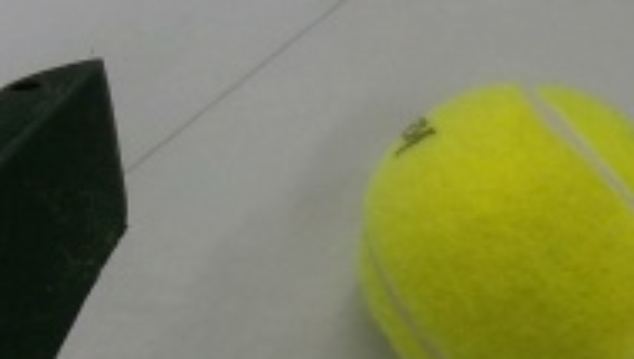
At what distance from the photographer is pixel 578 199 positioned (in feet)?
0.396

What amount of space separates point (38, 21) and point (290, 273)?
10.2cm

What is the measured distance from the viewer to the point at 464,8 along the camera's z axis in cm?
22.6

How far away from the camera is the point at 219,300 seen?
0.573 feet

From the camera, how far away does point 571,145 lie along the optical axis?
0.413 ft

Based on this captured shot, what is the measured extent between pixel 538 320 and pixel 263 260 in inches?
3.08

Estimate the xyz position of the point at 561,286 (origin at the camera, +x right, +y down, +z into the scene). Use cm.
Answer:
(4.1, 1.8, 11.9)

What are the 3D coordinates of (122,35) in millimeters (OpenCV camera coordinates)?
(-54, -41, 209)

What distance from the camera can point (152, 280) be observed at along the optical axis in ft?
0.576

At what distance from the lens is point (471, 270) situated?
0.403 feet

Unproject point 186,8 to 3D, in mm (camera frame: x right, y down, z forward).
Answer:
(-38, -50, 216)

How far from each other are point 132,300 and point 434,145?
8.2 cm

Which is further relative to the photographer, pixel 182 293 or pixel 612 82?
pixel 612 82

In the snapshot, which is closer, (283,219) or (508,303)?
(508,303)

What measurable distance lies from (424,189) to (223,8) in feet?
0.364

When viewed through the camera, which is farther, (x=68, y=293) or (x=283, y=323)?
(x=283, y=323)

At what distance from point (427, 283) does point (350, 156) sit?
74 millimetres

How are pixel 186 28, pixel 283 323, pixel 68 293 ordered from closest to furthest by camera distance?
pixel 68 293
pixel 283 323
pixel 186 28

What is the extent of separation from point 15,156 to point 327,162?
0.407ft

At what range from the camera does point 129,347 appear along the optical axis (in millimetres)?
168

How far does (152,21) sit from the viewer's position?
212mm

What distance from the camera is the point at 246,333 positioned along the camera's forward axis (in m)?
0.171

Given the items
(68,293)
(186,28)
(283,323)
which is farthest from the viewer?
(186,28)
